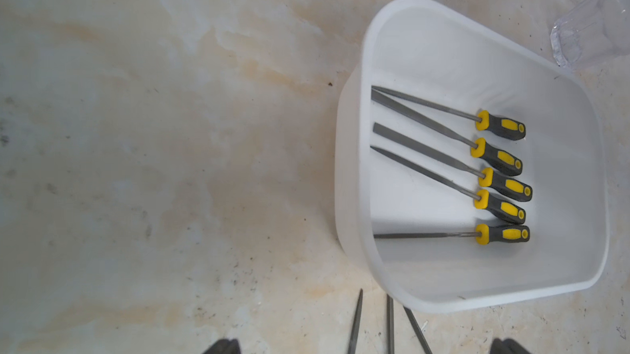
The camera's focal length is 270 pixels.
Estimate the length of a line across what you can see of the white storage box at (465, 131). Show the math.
Real span ≈ 16.3 cm
Edge pixels: (458, 13), (477, 307)
Apparent span = √((477 - 458)² + (307 - 13)²) = 295 px
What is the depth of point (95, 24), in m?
0.13
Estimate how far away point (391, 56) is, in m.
0.18
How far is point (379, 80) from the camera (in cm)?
20.3
